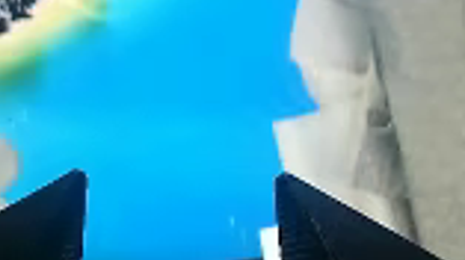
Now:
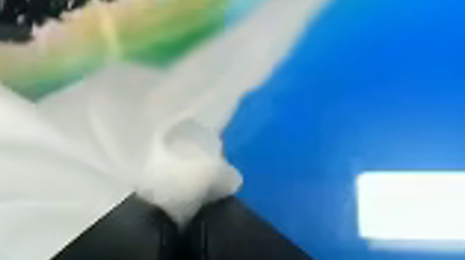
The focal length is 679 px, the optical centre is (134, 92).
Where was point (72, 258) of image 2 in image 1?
on the gripper
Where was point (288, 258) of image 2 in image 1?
on the gripper
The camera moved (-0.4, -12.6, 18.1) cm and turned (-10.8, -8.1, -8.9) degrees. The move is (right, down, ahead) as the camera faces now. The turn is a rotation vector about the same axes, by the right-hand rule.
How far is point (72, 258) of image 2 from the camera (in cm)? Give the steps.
In image 1: it moves with the camera, so can't triangulate
Estimated depth ~ 11.5 cm
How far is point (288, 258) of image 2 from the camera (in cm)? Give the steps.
In image 1: it moves with the camera, so can't triangulate
Estimated depth ~ 11.8 cm
